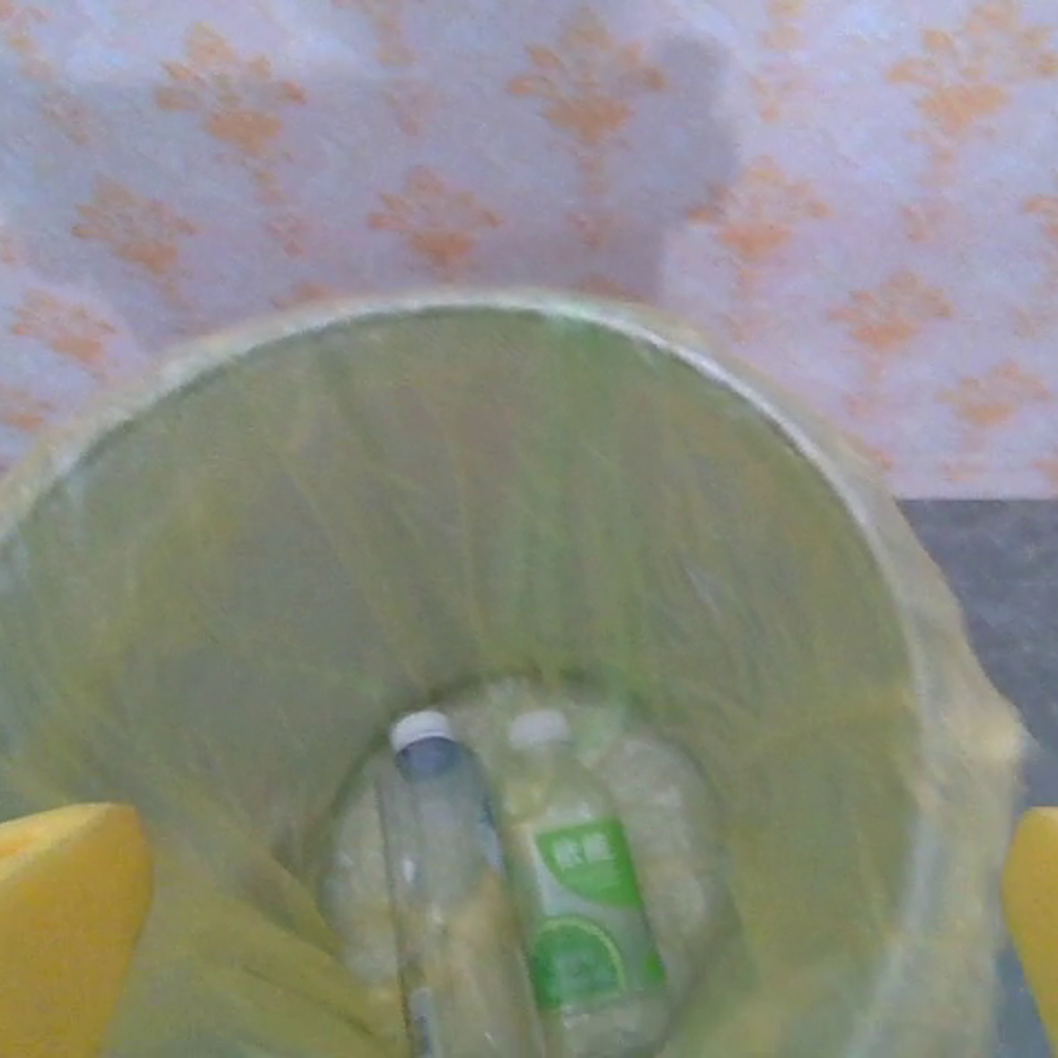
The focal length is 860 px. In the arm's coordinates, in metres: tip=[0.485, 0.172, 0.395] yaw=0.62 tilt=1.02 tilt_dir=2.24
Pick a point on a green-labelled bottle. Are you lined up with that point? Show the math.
Green-labelled bottle: pixel (580, 893)
Spot straight below the gripper: (639, 1013)
Error right in the picture ≈ -0.024 m
Error up in the picture ≈ 0.047 m
Picture right, in the arm's axes = (cos(yaw), sin(yaw)) = (cos(0.62), sin(0.62)) = (0.814, 0.581)
Picture up, in the arm's axes = (-sin(yaw), cos(yaw)) = (-0.581, 0.814)
Move = error right · picture right + error up · picture up = -0.024 · (0.814, 0.581) + 0.047 · (-0.581, 0.814) = (-0.047, 0.024) m
New position = tip + move = (0.485, 0.172) + (-0.047, 0.024) = (0.438, 0.196) m
Distance to move = √((-0.047)² + 0.024²) = 0.053 m
Lined up (within 0.02 m)? 0.053 ≥ 0.02, so no
